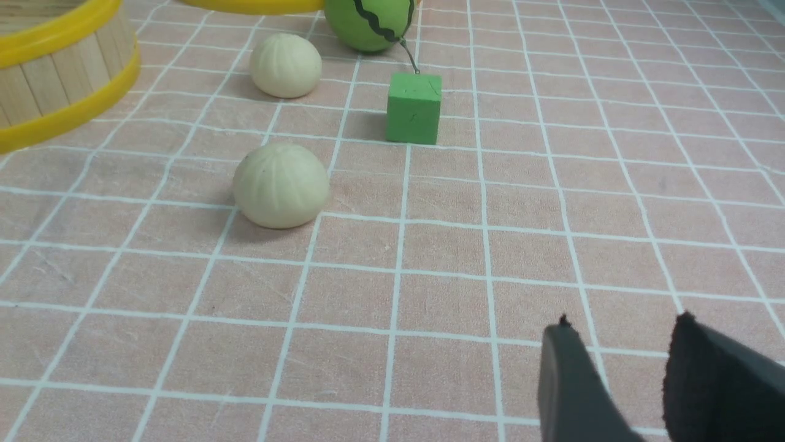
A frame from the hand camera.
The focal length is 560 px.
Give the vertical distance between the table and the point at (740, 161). 0 millimetres
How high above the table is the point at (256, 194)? 27 millimetres
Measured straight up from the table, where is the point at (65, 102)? 19 millimetres
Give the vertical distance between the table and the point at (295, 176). 34 millimetres
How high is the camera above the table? 223 millimetres
